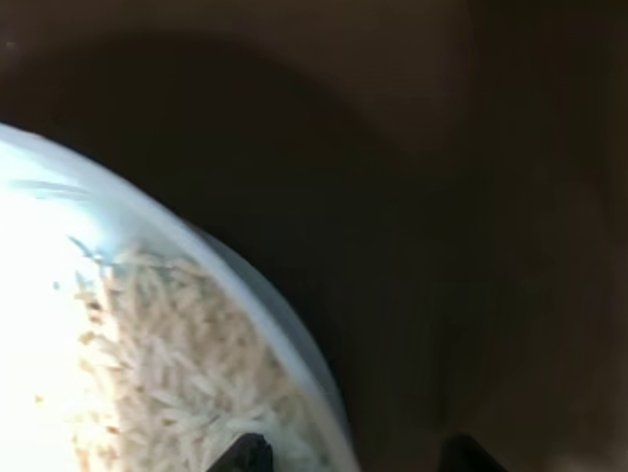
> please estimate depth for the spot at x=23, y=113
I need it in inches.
About 4.5 inches.
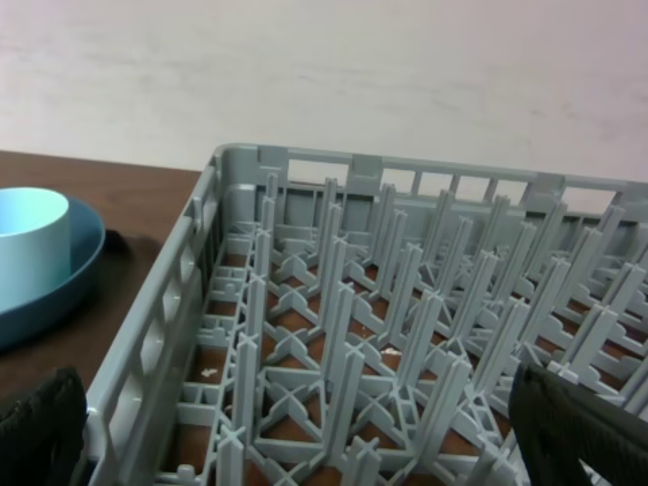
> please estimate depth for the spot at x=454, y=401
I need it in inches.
About 9.4 inches.
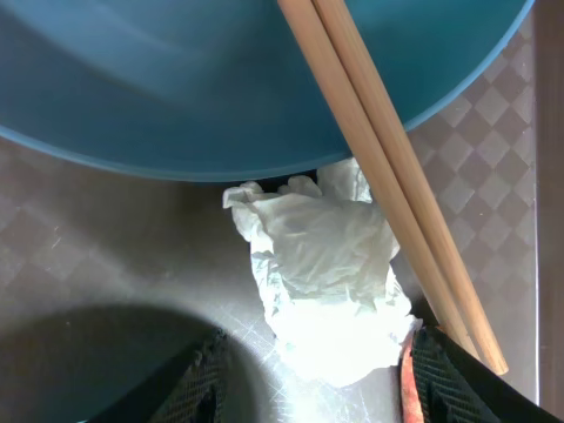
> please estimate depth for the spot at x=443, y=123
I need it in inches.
About 5.9 inches.
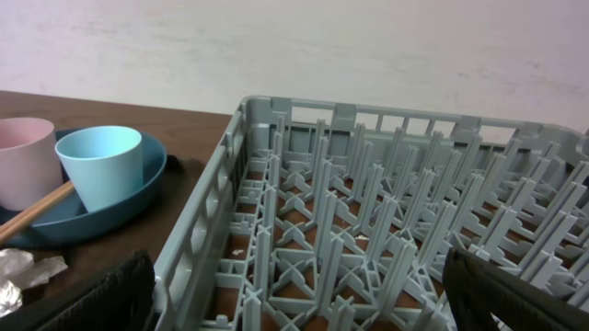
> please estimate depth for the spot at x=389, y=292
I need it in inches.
About 9.6 inches.
